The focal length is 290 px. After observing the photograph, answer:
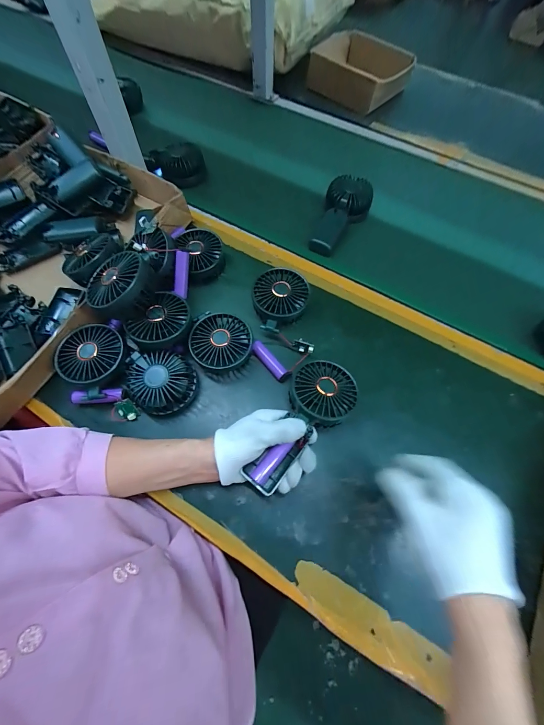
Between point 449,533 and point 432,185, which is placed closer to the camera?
point 449,533

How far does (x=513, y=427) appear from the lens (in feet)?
1.315

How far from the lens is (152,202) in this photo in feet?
1.790

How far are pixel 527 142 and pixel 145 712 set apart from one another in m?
1.234

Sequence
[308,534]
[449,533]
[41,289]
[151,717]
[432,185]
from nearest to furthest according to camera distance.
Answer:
[151,717]
[449,533]
[308,534]
[41,289]
[432,185]

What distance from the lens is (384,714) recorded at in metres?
0.758

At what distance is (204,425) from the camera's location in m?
0.397

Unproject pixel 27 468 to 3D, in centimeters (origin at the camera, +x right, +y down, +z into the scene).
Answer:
(-23.9, 10.4, 28.4)

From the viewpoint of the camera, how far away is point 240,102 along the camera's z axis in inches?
30.26

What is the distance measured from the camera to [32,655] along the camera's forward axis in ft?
0.571

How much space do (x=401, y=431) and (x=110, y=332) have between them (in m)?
0.428

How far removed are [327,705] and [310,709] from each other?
0.146ft

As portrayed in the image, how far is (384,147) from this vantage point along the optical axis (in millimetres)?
673

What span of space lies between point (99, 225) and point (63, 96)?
52.7 cm

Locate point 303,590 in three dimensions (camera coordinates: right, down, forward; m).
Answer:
(0.035, 0.256, 0.327)

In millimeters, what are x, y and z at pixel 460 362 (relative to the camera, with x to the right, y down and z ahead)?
(285, 0, 440)

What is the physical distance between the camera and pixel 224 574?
384 mm

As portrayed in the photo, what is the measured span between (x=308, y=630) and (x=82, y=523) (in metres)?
0.918

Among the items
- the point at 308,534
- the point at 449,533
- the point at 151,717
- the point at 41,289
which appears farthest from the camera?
the point at 41,289

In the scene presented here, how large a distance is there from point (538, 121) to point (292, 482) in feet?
3.474

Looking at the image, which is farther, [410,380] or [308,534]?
[410,380]

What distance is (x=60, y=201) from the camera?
0.489 meters
